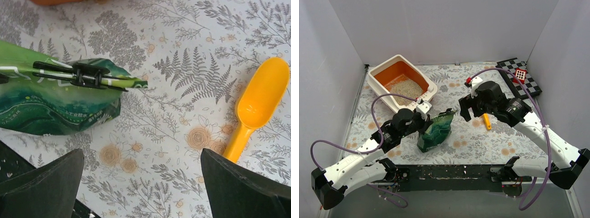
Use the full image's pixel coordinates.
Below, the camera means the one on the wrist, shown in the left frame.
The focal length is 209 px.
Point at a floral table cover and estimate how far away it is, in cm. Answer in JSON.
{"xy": [186, 77], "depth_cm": 39.3}
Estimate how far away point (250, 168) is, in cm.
38.6
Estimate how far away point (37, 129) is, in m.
0.30
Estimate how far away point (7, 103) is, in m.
0.24
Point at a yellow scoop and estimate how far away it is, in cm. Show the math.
Position in the image: (258, 106)
Edges: (238, 98), (270, 119)
Apparent span = √((270 − 238)² + (119 − 98)²) = 38 px
Physical span ≈ 6.3 cm
Depth = focal length × physical span / apparent span = 209 × 6.3 / 38 = 34.6 cm
